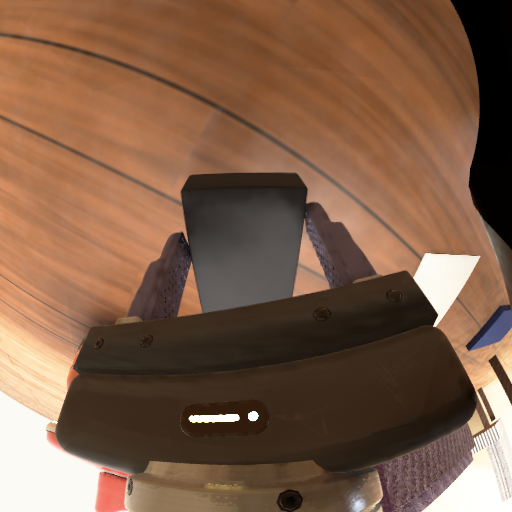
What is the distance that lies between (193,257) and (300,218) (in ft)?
0.230

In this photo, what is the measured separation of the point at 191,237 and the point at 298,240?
2.55 inches

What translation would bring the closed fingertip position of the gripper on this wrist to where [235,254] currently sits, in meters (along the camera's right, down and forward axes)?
(-0.006, 0.015, -0.002)

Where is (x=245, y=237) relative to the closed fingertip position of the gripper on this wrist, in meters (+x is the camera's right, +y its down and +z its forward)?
(0.001, 0.005, -0.009)

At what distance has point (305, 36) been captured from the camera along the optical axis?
18.8 centimetres

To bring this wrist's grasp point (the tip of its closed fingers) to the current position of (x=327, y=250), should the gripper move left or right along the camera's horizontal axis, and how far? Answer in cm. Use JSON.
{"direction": "right", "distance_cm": 3.8}

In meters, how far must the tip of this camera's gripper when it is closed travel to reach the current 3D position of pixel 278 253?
0.026

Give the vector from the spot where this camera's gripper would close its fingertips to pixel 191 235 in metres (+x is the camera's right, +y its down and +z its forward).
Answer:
(-0.031, 0.004, -0.012)

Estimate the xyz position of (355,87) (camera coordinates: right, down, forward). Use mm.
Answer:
(119, -201, 223)

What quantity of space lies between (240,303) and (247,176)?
9.2 cm

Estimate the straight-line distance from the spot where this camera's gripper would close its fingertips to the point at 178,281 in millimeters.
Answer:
52

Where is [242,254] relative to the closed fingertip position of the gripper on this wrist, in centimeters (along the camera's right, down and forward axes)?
(-0.1, 1.5, -0.1)

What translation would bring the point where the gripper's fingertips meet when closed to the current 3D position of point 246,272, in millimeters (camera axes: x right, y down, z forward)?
(1, 27, 8)

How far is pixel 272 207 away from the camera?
5.20 inches

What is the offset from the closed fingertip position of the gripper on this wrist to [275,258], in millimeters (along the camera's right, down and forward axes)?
(19, 18, 2)

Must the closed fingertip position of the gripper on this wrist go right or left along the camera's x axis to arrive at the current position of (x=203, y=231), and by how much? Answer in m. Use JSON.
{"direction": "left", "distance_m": 0.024}

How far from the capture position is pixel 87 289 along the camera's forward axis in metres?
0.385

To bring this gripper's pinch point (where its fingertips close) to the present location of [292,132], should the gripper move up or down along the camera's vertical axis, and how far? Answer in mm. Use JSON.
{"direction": "up", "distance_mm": 129}

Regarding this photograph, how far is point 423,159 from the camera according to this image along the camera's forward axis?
27.3cm

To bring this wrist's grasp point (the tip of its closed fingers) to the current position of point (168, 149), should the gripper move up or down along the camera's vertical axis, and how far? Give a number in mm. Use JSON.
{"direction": "up", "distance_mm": 113}
